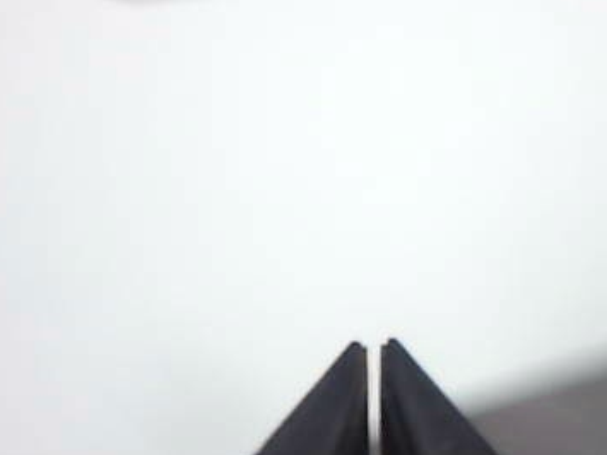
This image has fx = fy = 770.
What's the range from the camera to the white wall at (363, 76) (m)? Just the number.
0.721
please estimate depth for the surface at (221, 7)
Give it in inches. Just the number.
26.4
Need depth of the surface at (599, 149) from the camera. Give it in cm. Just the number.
81.6
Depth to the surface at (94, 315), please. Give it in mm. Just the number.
715
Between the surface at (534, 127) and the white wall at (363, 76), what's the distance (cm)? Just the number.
19.8
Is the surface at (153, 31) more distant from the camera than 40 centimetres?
yes
